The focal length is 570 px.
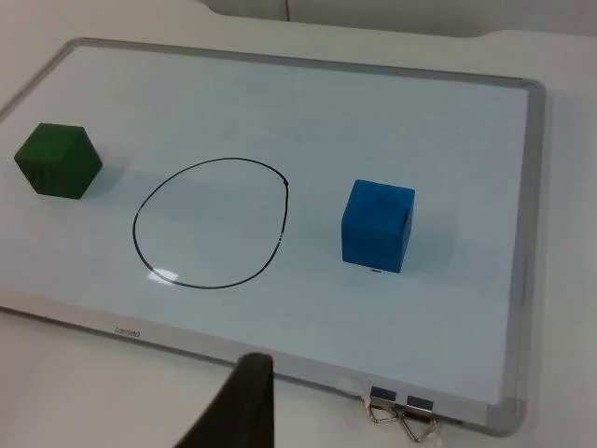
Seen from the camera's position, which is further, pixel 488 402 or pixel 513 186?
pixel 513 186

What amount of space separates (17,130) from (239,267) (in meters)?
0.334

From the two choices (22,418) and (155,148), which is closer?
(22,418)

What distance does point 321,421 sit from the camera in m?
0.386

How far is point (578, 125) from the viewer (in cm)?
55.4

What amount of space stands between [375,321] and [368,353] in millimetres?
27

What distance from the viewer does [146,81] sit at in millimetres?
667

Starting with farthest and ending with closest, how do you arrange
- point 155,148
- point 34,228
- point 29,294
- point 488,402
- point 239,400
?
point 155,148, point 34,228, point 29,294, point 488,402, point 239,400

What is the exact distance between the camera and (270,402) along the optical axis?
0.110 m

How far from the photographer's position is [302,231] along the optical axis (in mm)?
492

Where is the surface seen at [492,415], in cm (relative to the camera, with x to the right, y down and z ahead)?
(12.7, 11.4, 37.3)

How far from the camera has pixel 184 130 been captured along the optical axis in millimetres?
600

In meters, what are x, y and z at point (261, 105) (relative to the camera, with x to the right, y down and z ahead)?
(-0.039, -0.146, 0.616)

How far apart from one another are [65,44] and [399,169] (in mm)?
480

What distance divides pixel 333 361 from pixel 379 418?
0.165ft

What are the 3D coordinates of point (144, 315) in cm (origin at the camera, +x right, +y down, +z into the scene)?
(-12.1, 5.9, 45.2)

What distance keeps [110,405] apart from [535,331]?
31.0 centimetres

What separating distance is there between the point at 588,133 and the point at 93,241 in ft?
1.540

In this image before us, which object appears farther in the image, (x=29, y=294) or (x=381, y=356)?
(x=29, y=294)

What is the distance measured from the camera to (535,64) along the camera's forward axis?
624 millimetres

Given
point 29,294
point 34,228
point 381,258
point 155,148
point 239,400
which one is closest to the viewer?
point 239,400

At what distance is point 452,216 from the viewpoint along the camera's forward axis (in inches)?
19.20

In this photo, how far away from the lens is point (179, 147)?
582mm
